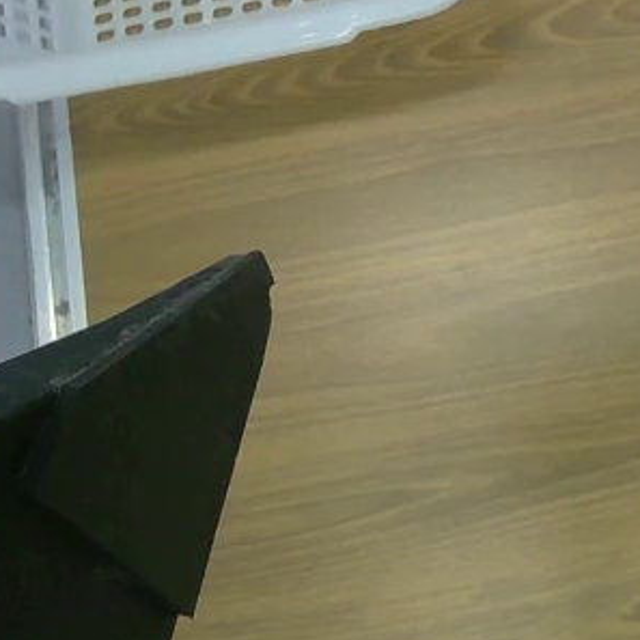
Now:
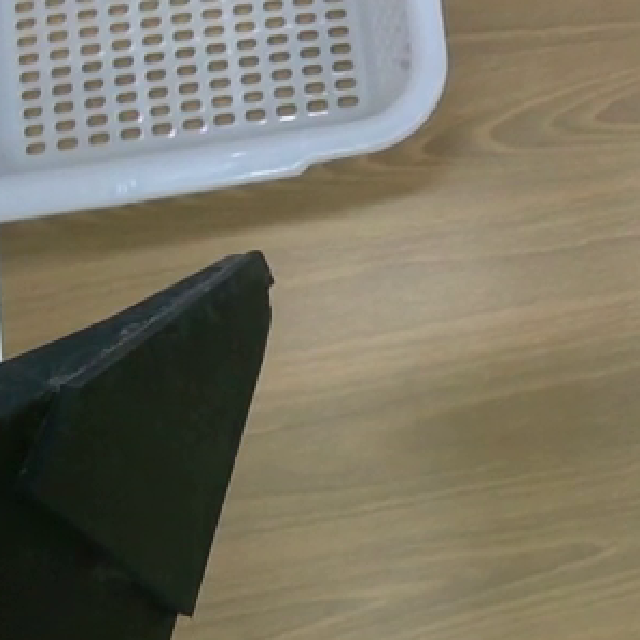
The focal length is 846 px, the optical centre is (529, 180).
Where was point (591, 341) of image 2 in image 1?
out of view
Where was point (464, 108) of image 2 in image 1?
[522, 1]
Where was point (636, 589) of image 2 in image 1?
out of view
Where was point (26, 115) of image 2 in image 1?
[98, 20]
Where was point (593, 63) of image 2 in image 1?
out of view
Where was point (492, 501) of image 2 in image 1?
[555, 394]
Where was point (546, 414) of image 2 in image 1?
[610, 308]
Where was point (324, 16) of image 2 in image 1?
out of view
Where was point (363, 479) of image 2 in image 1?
[425, 372]
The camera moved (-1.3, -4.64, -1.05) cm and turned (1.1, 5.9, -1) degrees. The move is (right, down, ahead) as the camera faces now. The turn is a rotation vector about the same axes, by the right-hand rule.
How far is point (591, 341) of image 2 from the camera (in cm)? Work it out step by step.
Same point in image 1: out of view, so can't triangulate
Estimated depth: about 42.6 cm
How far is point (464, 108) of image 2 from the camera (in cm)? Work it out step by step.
Same point in image 1: (522, 1)
Lens distortion: small
Corrected for the turn = (522, 1) rotated by (-1.1, -5.9, 1) degrees = (438, 16)
Shift in y = 16 - 108 = -92 px
Pixels from centre = 16 - 180 = -164 px
Depth = (focal length * move down - pixels from centre * move ahead) / shift = (846 * (-4.64) - (-164) * (-1.05)) / (-92) = (-3925.44 - 172.2) / (-92) = -4097.64 / (-92) = 44.5 cm
